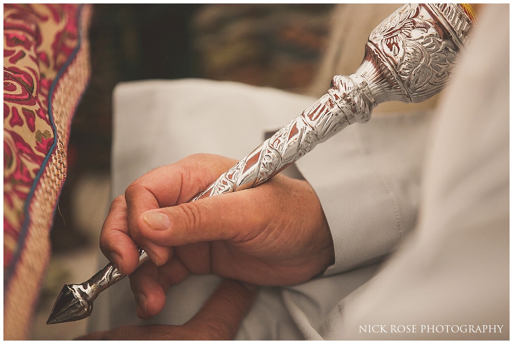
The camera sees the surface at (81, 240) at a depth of 31.8 cm.
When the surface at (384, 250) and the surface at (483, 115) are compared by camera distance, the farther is the surface at (384, 250).
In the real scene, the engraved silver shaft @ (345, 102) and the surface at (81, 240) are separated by 17.4 cm, point to point.
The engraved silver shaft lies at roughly 28.8 cm from the camera.
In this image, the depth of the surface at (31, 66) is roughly 32.3 cm.
